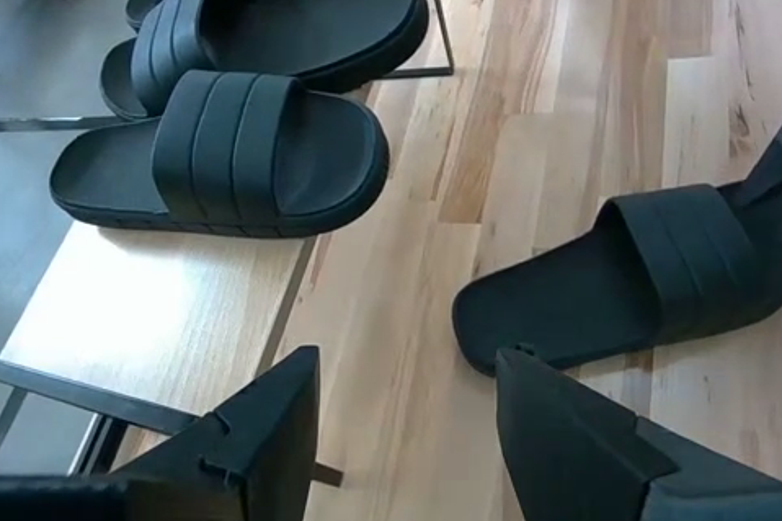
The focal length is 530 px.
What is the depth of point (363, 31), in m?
0.33
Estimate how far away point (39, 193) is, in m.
2.27
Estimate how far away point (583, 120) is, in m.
0.47
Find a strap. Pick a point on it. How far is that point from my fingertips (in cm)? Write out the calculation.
Where the fingertips would meet: pixel (416, 374), depth ≈ 11.0 cm
Strap: pixel (681, 222), depth ≈ 33.3 cm
Forward = object depth - fingertip depth = 33.3 - 11.0 = 22.3 cm
Right of the fingertips ≈ 18.9 cm
Down from the fingertips ≈ -5.7 cm
Total distance = √(forward² + right² + down²) = √(22.3² + 18.9² + (-5.7)²) = 29.8 cm
